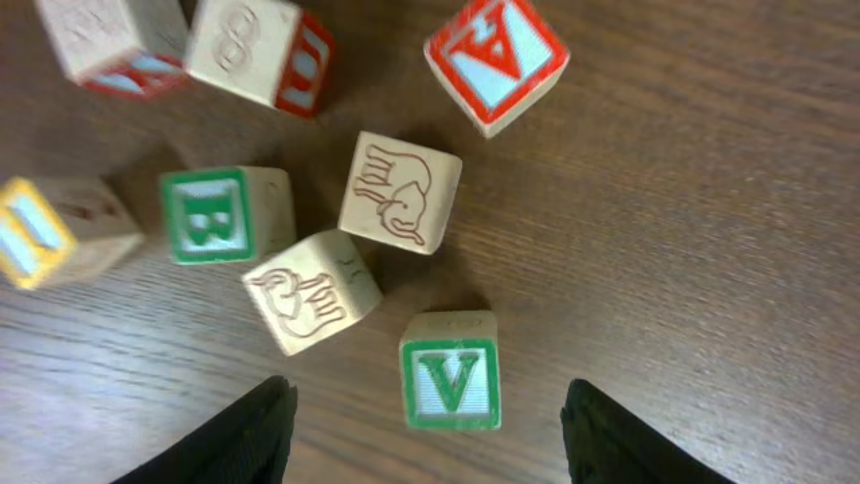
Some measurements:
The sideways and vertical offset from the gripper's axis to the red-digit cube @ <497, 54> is 0.8 inches right and 2.7 inches up.
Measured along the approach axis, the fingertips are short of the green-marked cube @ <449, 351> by 1.4 inches.
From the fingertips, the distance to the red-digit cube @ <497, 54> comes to 3.6 inches.
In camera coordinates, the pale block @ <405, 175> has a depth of 5.1 inches.
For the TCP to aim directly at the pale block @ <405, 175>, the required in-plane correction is 0.3 inches left and 1.4 inches up.
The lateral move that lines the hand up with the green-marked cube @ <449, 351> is 0.3 inches right.
